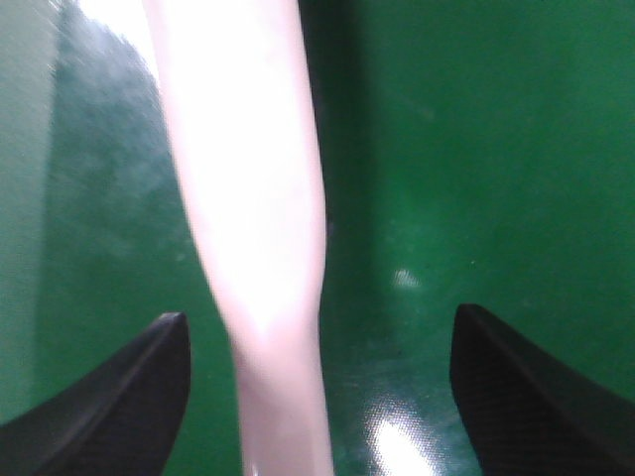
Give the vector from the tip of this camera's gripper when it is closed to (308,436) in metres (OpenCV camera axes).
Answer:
(-0.003, 0.030, 0.015)

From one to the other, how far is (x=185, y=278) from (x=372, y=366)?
0.084 metres

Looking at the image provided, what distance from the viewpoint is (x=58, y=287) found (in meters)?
0.199

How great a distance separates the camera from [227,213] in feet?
0.430

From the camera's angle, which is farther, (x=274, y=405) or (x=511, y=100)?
(x=511, y=100)

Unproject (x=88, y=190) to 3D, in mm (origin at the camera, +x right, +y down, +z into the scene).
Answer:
(-90, -11, 193)

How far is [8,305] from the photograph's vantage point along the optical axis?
0.201 meters

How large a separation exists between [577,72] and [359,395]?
0.150 m

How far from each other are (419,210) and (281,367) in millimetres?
86

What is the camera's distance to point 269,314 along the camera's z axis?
133 millimetres

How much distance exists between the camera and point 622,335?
19.3 cm

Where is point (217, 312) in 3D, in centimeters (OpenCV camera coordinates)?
(-4.1, 3.8, 20.0)

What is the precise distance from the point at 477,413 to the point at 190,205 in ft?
0.288

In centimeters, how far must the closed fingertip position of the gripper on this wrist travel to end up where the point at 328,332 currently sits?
8.0

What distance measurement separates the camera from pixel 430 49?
0.181 meters

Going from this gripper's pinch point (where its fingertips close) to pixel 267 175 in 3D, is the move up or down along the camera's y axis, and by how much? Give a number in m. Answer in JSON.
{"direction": "up", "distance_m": 0.042}

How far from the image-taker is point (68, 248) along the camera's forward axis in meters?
0.197

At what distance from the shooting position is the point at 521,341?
0.322 feet

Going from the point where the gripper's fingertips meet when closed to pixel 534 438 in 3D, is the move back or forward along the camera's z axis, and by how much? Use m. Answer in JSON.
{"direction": "back", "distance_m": 0.039}

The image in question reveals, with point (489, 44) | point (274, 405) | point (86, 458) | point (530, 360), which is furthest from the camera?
point (489, 44)

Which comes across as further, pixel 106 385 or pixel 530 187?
pixel 530 187

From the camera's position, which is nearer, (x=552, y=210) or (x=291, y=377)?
(x=291, y=377)

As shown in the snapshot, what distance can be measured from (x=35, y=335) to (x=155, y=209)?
0.074 meters

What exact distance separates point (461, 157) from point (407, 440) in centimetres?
11.8

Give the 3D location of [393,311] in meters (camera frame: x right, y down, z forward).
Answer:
(0.030, 0.037, 0.195)

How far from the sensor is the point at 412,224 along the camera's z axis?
0.623 feet

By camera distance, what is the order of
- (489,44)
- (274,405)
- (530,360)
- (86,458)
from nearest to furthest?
1. (86,458)
2. (530,360)
3. (274,405)
4. (489,44)
